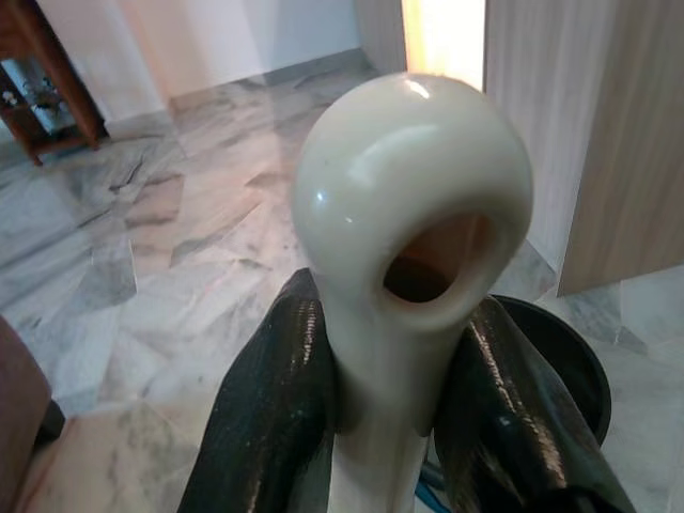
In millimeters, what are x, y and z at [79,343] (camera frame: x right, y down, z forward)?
(-702, 236, 1143)

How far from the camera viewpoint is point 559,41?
2.421ft

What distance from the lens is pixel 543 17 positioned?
76.3cm

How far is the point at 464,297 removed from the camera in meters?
0.06

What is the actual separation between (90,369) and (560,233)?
1.13 meters

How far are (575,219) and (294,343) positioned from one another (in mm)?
902

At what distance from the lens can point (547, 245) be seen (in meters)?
0.96

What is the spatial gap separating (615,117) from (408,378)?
2.698 ft

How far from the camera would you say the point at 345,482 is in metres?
0.09

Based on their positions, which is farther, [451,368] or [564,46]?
[564,46]

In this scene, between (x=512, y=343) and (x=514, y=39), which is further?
(x=514, y=39)

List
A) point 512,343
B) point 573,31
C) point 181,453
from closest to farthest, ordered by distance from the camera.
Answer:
point 512,343, point 573,31, point 181,453

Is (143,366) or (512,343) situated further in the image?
(143,366)

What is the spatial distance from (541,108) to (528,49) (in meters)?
0.11

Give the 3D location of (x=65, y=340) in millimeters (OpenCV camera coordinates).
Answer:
(-750, 232, 1161)

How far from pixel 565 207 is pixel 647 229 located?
0.20 meters

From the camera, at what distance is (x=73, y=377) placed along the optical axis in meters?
1.05

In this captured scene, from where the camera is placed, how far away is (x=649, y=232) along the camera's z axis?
35.61 inches

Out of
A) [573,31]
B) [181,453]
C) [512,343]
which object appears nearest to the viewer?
[512,343]

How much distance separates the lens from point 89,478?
0.85 meters

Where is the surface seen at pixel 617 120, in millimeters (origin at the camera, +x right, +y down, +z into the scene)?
(451, -222, 725)

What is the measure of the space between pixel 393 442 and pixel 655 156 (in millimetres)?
922

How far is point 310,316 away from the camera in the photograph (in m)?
0.07
